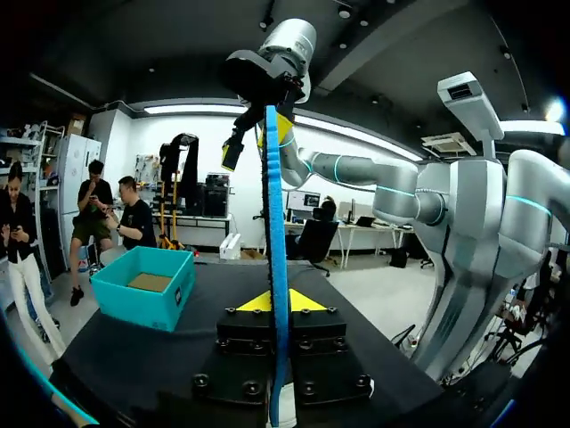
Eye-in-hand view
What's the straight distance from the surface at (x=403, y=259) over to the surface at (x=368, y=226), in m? Around 1.056 metres
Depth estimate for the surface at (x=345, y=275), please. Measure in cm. Around 284.2 centimetres
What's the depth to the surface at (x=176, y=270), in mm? Around 736 millimetres
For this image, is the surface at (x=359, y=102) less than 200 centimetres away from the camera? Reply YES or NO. NO
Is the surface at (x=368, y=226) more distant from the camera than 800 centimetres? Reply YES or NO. NO
